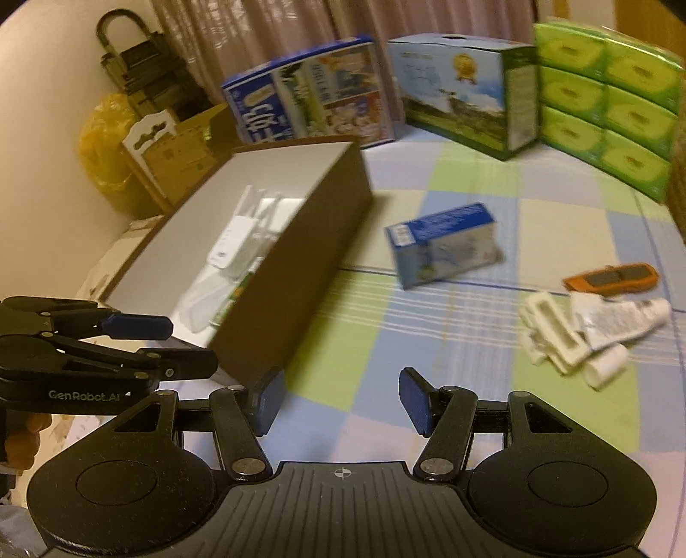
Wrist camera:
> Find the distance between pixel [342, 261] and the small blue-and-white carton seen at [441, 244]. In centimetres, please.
About 14.4 centimetres.
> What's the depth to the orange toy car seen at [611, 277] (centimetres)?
It's about 27.3 centimetres away.
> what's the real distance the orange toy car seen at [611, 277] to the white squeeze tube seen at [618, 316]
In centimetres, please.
Around 6.0 centimetres.
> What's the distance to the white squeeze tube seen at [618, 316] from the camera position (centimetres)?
Depth: 23.8 centimetres.
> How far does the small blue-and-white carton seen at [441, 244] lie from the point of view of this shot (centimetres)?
It's roughly 32.4 centimetres from the lens.
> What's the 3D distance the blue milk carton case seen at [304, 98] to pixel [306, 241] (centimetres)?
The distance is about 34.2 centimetres.
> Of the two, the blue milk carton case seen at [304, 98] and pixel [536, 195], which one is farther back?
The blue milk carton case seen at [304, 98] is the farther one.
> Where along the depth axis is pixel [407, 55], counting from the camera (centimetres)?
Roughly 47.8 centimetres from the viewpoint.
